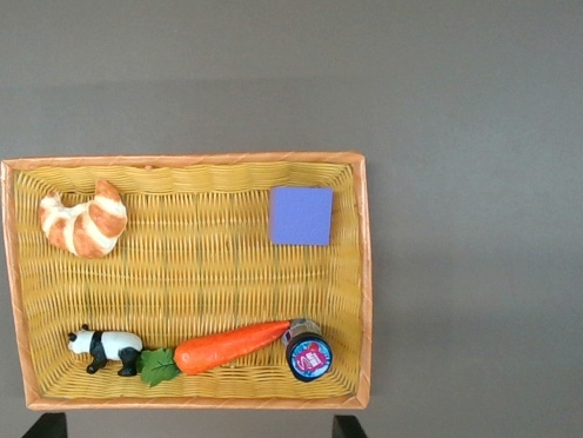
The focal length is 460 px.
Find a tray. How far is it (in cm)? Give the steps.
Pixel: (189, 402)
Endpoints: (9, 282), (372, 280)
Size in pixels = sqrt((372 - 9)^2 + (282 - 280)^2) = 363 px
Physical size ≈ 40.1 cm
Depth = focal length * physical size / size in pixels = 460 * 40.1 / 363 = 50.8 cm
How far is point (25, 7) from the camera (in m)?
0.53
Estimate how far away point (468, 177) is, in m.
0.54
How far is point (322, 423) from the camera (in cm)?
58.5
